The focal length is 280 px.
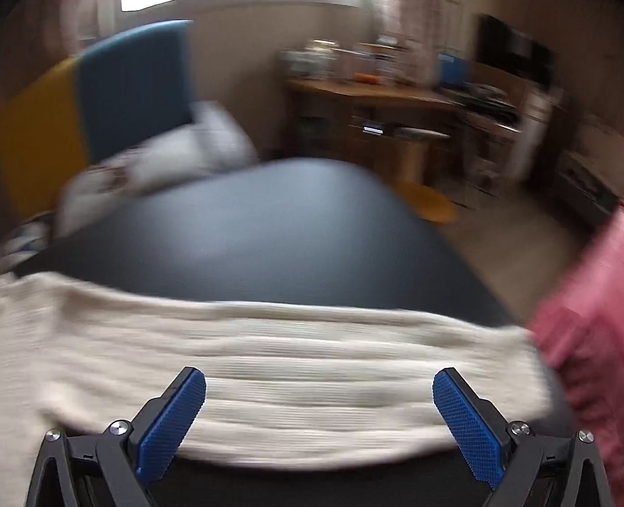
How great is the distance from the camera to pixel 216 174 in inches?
15.51

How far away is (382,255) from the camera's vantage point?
27.1 cm

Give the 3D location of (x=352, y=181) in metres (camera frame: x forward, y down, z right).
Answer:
(0.375, -0.103, 0.056)

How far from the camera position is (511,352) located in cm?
18.6

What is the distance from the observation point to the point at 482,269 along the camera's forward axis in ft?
3.474

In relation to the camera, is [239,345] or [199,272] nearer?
[239,345]

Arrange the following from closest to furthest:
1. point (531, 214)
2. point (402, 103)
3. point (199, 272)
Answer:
1. point (199, 272)
2. point (402, 103)
3. point (531, 214)

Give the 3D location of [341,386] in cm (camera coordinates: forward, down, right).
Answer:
(16.8, 8.9, 1.9)

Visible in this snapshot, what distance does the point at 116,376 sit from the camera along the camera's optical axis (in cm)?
15.9

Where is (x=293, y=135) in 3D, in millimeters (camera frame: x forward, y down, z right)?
(1165, -540, -83)

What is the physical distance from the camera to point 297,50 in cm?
90.1

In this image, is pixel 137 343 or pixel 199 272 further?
pixel 199 272

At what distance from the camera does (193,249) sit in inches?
10.98

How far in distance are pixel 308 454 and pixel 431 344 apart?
124 mm

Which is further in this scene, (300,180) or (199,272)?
(300,180)

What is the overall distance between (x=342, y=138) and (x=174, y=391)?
0.904 metres

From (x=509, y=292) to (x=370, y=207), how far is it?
104.8cm

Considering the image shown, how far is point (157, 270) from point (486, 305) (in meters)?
0.337

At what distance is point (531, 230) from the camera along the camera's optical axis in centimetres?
130.9

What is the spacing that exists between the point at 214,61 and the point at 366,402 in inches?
46.93

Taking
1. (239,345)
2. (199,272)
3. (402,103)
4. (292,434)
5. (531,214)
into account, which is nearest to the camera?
(292,434)

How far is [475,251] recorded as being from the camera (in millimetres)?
1139

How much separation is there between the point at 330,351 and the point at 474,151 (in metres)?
1.481
